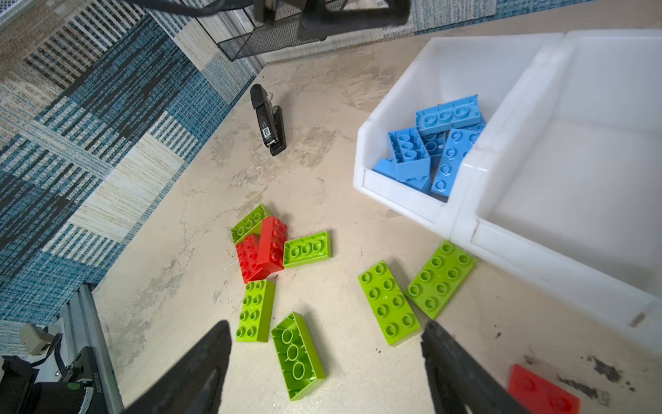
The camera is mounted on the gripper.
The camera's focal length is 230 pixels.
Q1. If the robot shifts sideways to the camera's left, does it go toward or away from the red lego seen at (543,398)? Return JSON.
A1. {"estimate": "away from"}

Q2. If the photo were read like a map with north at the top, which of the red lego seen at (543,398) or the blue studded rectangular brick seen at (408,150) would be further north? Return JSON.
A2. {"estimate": "the blue studded rectangular brick"}

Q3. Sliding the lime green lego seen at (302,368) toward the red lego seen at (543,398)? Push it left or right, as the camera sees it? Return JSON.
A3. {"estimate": "right"}

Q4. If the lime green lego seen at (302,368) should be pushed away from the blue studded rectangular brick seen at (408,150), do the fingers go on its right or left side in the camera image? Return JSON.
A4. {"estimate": "right"}

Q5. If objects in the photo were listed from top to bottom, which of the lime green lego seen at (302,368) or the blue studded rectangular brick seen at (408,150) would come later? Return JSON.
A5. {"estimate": "the lime green lego"}

